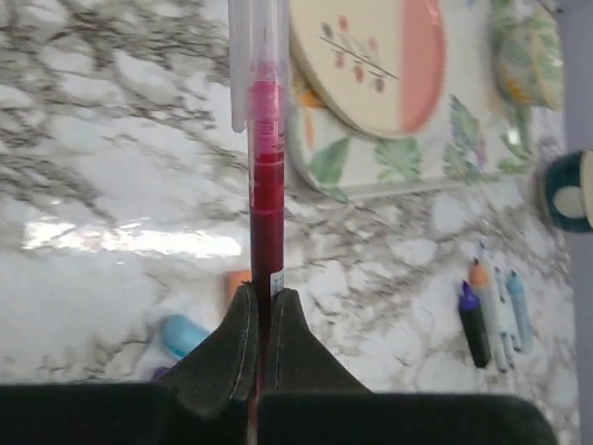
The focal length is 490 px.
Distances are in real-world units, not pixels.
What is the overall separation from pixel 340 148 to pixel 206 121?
4.73 inches

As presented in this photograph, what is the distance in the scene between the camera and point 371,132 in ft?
1.264

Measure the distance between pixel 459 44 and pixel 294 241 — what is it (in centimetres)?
33.2

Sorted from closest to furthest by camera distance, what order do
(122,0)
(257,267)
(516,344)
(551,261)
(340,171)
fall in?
1. (257,267)
2. (122,0)
3. (340,171)
4. (516,344)
5. (551,261)

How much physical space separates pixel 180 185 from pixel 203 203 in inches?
0.73

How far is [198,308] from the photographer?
0.925 feet

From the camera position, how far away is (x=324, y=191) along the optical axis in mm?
350

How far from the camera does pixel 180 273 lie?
276 millimetres

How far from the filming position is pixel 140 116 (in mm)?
267

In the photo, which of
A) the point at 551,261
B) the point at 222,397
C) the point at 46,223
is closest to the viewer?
the point at 222,397

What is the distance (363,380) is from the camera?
37.9 cm

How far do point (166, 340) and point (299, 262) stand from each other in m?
0.117

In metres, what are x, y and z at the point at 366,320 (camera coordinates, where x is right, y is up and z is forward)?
(0.056, -0.079, 0.390)

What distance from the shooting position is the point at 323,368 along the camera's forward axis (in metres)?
0.084

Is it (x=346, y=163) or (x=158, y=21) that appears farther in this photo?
(x=346, y=163)

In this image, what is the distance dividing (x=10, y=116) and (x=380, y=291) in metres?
0.292

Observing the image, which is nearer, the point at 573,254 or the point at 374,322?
the point at 374,322

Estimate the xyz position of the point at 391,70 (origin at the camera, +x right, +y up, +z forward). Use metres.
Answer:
(0.081, 0.129, 0.419)

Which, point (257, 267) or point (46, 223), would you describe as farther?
point (46, 223)

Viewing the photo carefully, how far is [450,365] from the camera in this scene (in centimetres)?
47.4

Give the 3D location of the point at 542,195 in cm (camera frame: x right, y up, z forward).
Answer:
(33.5, 3.7, 66.4)

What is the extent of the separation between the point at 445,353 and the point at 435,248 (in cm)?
10.2

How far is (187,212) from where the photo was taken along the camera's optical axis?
0.928 feet
